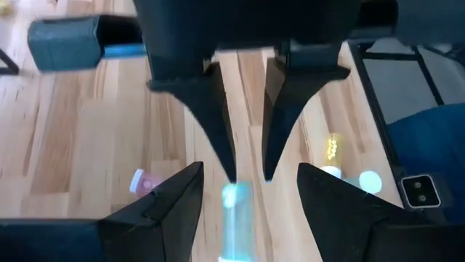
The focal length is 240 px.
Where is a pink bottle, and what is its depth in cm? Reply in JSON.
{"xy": [146, 181], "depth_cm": 27.5}
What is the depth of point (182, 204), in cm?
7.1
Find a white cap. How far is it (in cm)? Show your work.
Pixel: (370, 181)
Opposite edges: (359, 182), (381, 182)
Span in pixels = 381 - 359 = 22 px
Real span ≈ 2.7 cm
Depth = focal length · real span / span in pixels = 240 · 2.7 / 22 = 29.5 cm
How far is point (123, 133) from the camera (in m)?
0.306
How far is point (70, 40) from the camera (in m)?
0.086
